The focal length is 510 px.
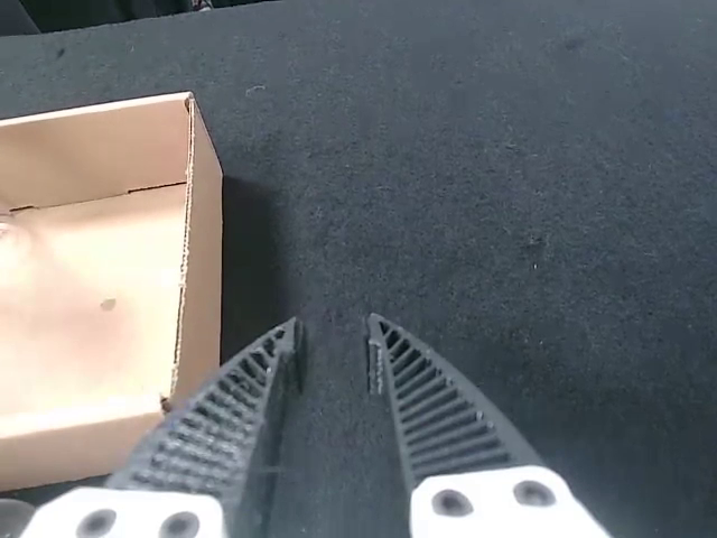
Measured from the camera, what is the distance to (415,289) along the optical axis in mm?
227

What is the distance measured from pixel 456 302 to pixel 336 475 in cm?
8.7

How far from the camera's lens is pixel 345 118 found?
29.8 centimetres

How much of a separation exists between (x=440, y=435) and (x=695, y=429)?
14.5 centimetres

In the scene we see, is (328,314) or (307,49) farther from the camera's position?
(307,49)

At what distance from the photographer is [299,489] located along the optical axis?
18.6cm

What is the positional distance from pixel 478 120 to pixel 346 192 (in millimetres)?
88

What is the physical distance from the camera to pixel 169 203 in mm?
270

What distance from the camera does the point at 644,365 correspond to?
0.651 ft

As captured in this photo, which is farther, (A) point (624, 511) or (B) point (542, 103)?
(B) point (542, 103)

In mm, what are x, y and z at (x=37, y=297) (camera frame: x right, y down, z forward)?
(-149, 16, 243)

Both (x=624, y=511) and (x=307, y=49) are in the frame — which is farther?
(x=307, y=49)

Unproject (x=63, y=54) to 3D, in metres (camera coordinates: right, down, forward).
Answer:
(-0.207, -0.150, 0.366)

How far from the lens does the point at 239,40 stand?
355 mm

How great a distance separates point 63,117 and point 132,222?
5.8 cm

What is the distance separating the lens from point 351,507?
0.596 feet

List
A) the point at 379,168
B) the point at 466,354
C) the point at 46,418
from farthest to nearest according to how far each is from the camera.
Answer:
1. the point at 379,168
2. the point at 466,354
3. the point at 46,418

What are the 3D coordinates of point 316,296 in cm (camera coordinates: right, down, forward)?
(-1.6, 1.5, 23.0)

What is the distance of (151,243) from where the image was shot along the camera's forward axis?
256 mm

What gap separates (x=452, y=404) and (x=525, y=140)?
0.212 m

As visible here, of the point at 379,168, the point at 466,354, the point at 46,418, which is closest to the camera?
the point at 46,418

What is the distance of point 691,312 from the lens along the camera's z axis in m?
0.209

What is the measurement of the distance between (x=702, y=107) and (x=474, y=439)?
27.6 centimetres
